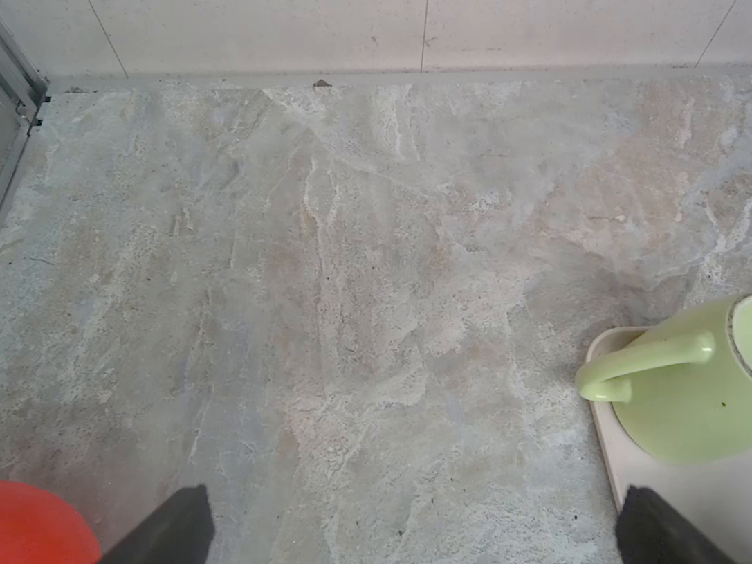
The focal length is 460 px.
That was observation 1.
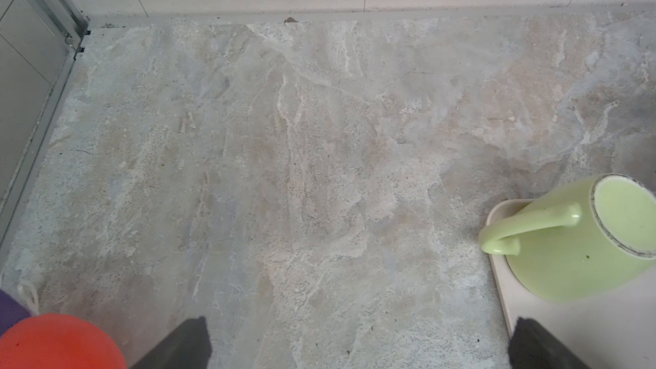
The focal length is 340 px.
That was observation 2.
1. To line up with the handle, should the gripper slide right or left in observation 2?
right
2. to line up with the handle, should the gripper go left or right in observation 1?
right
